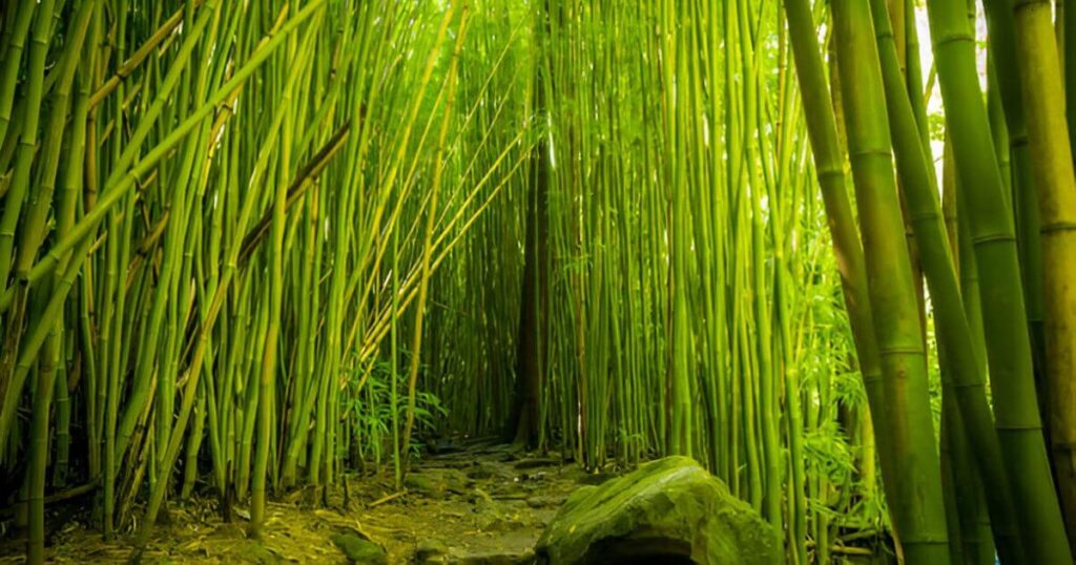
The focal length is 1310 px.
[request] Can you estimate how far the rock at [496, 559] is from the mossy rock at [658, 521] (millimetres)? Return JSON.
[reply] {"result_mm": 933}
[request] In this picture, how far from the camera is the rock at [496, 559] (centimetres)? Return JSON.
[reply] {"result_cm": 459.1}
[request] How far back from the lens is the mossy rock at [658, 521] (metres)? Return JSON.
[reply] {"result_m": 3.848}
